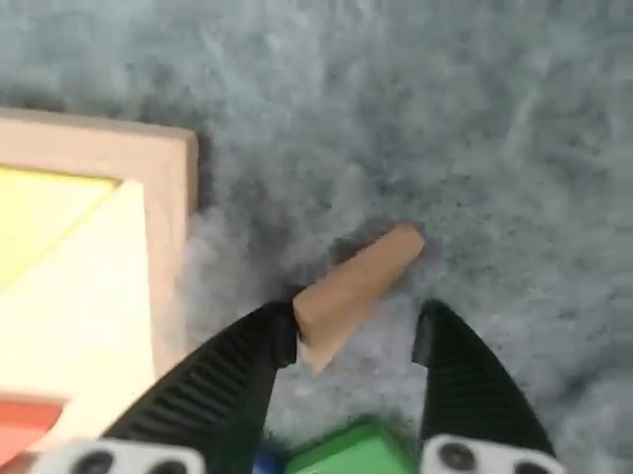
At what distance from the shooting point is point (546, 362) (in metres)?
0.12

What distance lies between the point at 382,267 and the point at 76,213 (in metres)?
0.07

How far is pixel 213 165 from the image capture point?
10.3 cm

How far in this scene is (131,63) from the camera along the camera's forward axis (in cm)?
9.3

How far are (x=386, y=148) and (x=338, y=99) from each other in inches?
0.60

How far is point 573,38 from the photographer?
0.291 ft

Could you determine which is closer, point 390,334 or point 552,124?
point 552,124

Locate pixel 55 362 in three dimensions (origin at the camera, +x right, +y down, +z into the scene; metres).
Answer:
(-0.072, 0.037, 0.127)

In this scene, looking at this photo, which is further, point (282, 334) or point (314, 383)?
point (314, 383)

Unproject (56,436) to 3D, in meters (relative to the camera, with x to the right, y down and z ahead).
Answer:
(-0.080, 0.065, 0.141)

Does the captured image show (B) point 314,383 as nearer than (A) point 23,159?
No

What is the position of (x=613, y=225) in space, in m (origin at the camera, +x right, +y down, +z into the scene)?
(0.071, -0.001, 0.106)

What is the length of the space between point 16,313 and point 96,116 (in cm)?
6.1

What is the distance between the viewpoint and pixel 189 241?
0.10 m

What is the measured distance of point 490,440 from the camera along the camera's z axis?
76 mm

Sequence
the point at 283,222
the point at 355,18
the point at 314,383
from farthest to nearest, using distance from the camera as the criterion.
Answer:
the point at 314,383
the point at 283,222
the point at 355,18

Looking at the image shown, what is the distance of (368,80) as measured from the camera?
0.09 meters

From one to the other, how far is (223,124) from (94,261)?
0.157 ft

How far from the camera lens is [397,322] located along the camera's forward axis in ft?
0.40

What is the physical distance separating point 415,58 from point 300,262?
0.05 meters

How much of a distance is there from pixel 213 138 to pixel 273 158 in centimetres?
1.4

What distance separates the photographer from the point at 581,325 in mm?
119

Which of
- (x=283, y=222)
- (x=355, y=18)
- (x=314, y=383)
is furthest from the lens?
(x=314, y=383)
